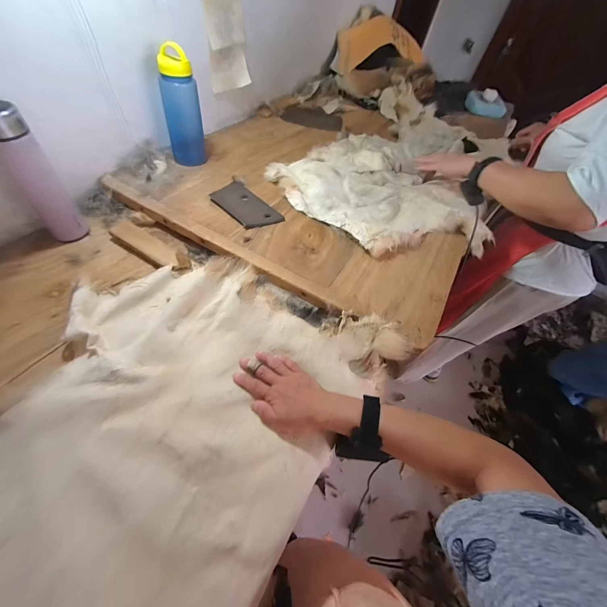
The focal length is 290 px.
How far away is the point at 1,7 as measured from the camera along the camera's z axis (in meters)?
0.403

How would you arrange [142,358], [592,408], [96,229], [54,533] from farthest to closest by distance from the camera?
[592,408]
[96,229]
[142,358]
[54,533]

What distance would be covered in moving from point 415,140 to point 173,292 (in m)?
0.892

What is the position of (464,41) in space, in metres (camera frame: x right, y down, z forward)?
(0.989, -1.612, 1.769)

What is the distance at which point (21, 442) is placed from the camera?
0.346 m

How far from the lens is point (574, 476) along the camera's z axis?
1041mm

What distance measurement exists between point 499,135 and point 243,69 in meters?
0.949

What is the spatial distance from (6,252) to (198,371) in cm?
46.2

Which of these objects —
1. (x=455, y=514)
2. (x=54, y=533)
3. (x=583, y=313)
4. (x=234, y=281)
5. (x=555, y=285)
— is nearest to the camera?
(x=455, y=514)

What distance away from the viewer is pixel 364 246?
576 mm

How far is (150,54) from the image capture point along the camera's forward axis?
59.2 centimetres

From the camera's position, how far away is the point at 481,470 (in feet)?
0.963

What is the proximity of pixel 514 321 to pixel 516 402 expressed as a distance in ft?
2.131

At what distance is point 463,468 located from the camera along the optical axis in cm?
30.4

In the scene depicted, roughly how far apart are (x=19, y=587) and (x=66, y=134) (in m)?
0.682

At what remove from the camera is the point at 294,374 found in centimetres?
42.5

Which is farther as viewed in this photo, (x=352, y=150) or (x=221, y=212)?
(x=352, y=150)

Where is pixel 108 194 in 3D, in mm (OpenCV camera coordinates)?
(-418, -233, 614)

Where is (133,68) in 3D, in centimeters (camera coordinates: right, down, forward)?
(-34.2, -47.1, 57.6)

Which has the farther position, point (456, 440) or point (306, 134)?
point (306, 134)

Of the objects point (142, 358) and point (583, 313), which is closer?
point (142, 358)

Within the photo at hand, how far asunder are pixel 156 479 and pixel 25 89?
64.1 cm

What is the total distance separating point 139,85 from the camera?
0.601 m
